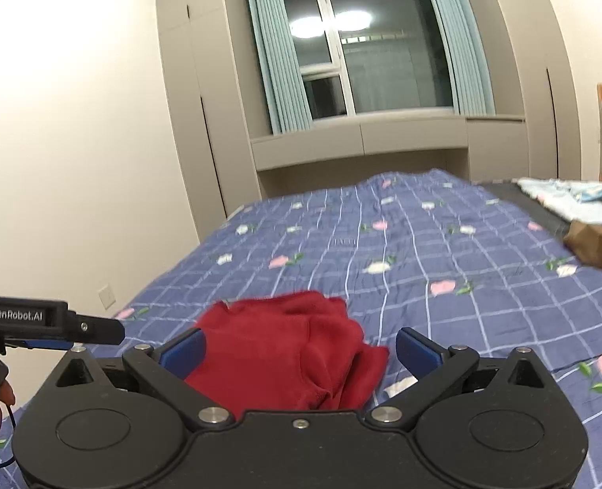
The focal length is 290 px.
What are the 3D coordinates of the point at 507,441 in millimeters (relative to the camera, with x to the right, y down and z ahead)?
(41, 38, 37)

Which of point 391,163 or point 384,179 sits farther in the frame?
point 391,163

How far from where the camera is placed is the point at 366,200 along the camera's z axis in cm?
106.2

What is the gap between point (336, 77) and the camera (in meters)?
2.15

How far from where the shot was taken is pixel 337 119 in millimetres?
2212

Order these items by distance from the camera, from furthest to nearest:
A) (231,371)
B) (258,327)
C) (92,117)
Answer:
1. (92,117)
2. (258,327)
3. (231,371)

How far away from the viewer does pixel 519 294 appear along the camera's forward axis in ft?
1.14

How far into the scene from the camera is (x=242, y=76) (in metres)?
1.75

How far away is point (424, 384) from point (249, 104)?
2.06m

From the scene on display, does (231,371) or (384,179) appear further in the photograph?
(384,179)

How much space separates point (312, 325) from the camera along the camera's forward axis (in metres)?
0.35

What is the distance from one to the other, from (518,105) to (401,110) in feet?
3.28

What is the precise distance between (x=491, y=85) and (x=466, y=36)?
1.447ft

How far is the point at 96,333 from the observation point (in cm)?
15.7

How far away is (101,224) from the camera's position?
1.24 m

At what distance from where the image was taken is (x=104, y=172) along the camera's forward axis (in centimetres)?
127.1

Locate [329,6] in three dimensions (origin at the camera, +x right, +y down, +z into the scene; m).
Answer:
(0.243, -2.035, 1.913)

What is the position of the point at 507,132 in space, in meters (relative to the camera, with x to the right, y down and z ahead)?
(1.310, -0.733, 1.456)

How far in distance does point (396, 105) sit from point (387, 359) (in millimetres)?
2421

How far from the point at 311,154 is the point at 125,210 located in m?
1.14

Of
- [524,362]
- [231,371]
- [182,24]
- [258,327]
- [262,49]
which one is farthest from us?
[262,49]

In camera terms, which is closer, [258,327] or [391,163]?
[258,327]

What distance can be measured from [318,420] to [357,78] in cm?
261.7
